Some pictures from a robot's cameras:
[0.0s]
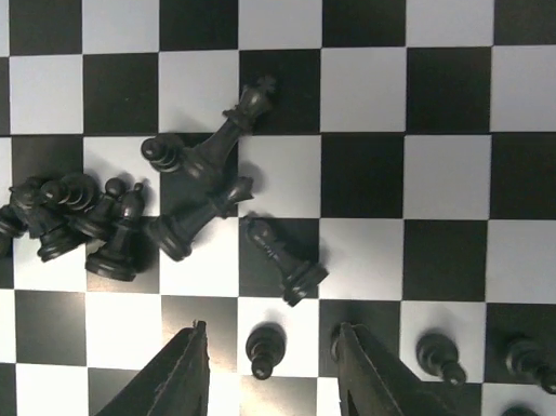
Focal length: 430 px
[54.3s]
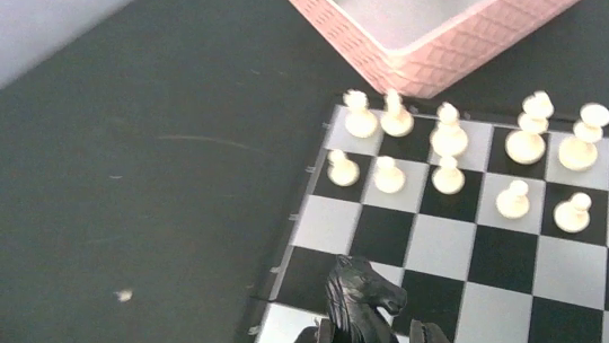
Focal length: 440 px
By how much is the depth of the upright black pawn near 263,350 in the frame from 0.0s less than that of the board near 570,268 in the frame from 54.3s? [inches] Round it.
2in.
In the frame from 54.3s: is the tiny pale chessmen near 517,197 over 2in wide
No.
